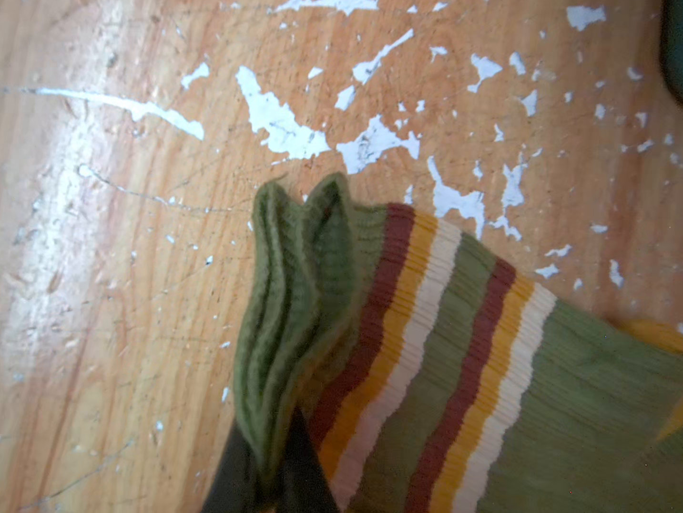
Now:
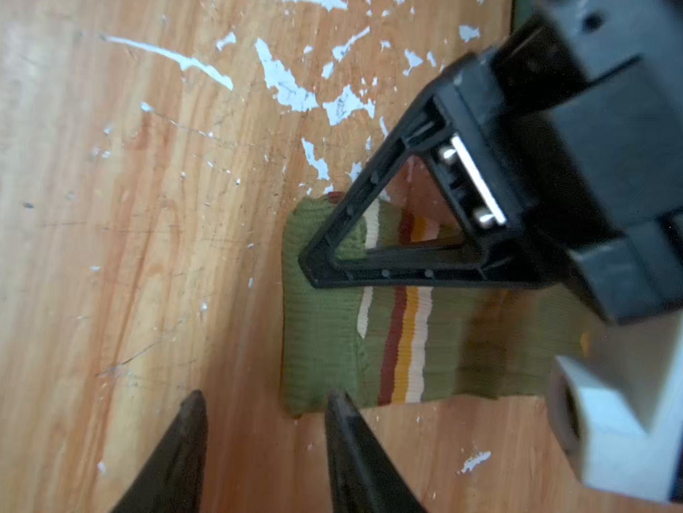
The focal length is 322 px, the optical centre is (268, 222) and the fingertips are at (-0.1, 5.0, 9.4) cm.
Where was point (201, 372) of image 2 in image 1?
[153, 512]
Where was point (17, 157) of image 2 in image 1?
out of view
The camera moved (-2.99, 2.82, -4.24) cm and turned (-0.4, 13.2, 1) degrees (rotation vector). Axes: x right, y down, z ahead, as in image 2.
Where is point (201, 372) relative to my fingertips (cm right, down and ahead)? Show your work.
In image 1: (153, 512)
Lens distortion: small
With the camera's turn undone = (153, 512) rotated by (0.4, -13.2, -1) degrees = (67, 545)
Shift in y = 545 - 372 = 173 px
Pixels from centre = 545 - 222 = 323 px
Depth = (focal length * move down - pixels from centre * move ahead) / shift = (322 * 2.82 - 323 * (-4.24)) / 173 = (908.04 - (-1369.52)) / 173 = 2277.56 / 173 = 13.2 cm
Right of the camera ≈ -2.7 cm
Down from the camera ≈ 5.8 cm
Offset = (right, down, depth) - fingertips = (-2.7, 5.8, 13.2) - (-0.1, 5.0, 9.4) = (-2.6, 0.8, 3.8) cm
Between the fingers? no
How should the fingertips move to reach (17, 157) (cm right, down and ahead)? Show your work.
In image 1: out of view, so can't triangulate
Depth ≈ 11.0 cm
Right of the camera = (x - centre x) * depth / focal length = (17 - 268) * 11.0 / 322 = -8.6 cm
Down from the camera = (y - centre y) * depth / focal length = (157 - 222) * 11.0 / 322 = -2.2 cm
Offset = (right, down, depth) - fingertips = (-8.6, -2.2, 11.0) - (-0.1, 5.0, 9.4) = (-8.5, -7.2, 1.6) cm
Between the fingers? no
